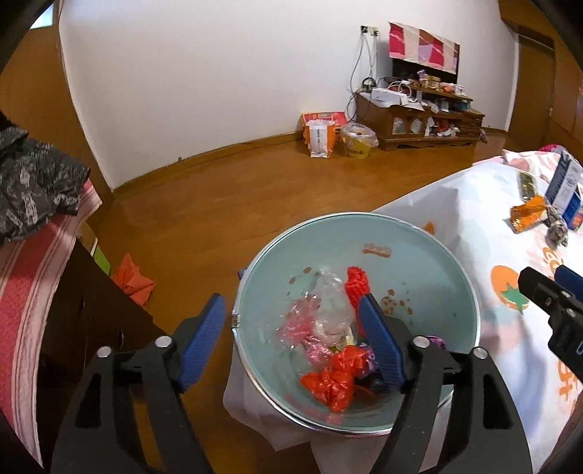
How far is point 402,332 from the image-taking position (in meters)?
0.079

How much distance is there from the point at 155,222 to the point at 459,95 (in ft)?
9.032

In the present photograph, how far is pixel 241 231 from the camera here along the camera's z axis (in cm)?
115.1

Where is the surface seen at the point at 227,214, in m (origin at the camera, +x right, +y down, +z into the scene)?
(-0.369, -0.148, 1.251)

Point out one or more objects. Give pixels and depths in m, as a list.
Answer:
- round trash bucket [430, 255]: 0.213 m

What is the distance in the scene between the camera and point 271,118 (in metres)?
1.682

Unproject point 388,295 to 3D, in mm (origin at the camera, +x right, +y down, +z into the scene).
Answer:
(143, 83, 305)

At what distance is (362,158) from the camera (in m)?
1.525

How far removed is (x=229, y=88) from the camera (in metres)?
1.410

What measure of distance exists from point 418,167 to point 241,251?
139.2 centimetres

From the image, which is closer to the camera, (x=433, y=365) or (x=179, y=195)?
(x=433, y=365)

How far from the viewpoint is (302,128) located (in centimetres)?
180.3

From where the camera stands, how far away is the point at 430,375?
0.052 metres

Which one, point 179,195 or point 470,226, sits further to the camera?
point 179,195

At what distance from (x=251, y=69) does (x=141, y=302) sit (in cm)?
170.8

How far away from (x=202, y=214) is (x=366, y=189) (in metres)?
1.003

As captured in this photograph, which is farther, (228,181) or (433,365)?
(228,181)

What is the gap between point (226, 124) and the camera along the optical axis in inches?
63.91
